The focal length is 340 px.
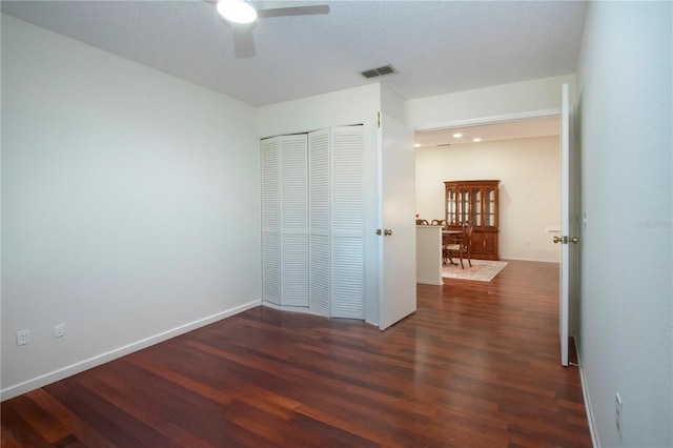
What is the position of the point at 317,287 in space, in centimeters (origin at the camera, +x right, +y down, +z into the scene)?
(-23, 75, 400)

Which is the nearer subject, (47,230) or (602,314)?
(602,314)

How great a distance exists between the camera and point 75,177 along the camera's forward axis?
261 cm

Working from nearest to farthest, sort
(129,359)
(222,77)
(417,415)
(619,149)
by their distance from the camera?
(619,149), (417,415), (129,359), (222,77)

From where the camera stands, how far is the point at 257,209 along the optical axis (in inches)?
171

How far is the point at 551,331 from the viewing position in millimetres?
3305

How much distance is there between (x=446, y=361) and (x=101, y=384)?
2582 millimetres

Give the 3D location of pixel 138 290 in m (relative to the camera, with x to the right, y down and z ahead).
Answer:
(-1.78, 0.60, 3.03)

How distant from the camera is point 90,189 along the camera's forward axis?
2.70 meters

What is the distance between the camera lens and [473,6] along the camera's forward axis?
2182 millimetres

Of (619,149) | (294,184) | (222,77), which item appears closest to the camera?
(619,149)

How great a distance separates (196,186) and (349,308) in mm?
2108

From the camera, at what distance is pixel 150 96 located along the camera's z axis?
3.11 metres

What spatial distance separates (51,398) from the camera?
7.43ft

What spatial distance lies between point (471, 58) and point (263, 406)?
10.3 ft

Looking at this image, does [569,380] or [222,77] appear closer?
[569,380]

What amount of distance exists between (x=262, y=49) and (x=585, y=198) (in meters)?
2.68

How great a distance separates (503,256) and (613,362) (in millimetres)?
7121

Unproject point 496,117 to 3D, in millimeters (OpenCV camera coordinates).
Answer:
(1672, -1113, 3527)

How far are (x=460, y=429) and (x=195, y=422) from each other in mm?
1514

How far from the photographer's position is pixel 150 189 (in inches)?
123

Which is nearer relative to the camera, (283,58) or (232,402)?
(232,402)

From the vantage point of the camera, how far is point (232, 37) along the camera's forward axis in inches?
102
